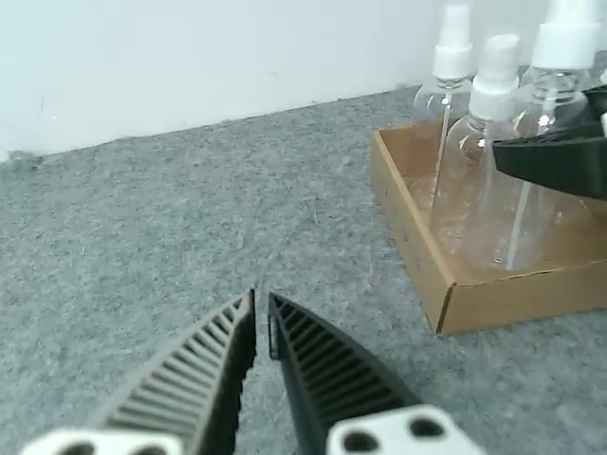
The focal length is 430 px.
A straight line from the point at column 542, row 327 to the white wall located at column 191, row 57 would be 39.7 cm long.
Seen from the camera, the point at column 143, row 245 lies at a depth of 34.3 cm.
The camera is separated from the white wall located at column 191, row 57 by 44.3 cm.
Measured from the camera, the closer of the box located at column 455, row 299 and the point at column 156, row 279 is the box located at column 455, row 299.
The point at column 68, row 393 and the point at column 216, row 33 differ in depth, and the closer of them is the point at column 68, row 393.
